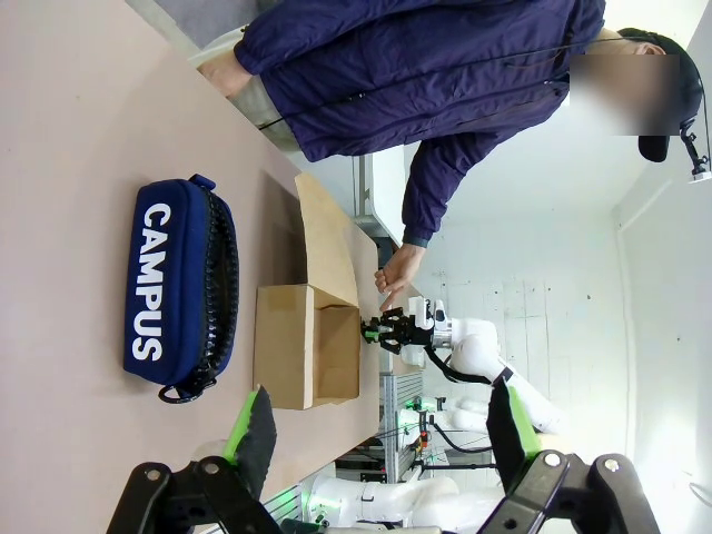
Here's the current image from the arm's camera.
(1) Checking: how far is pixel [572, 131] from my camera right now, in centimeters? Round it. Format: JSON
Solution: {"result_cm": 213}
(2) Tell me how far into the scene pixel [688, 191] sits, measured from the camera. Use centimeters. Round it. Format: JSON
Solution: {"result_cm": 184}
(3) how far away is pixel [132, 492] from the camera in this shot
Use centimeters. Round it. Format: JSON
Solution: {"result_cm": 8}
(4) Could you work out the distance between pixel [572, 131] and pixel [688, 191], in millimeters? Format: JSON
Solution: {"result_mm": 854}
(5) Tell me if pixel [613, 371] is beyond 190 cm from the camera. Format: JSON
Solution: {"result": true}
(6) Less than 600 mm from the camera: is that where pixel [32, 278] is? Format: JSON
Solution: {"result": true}
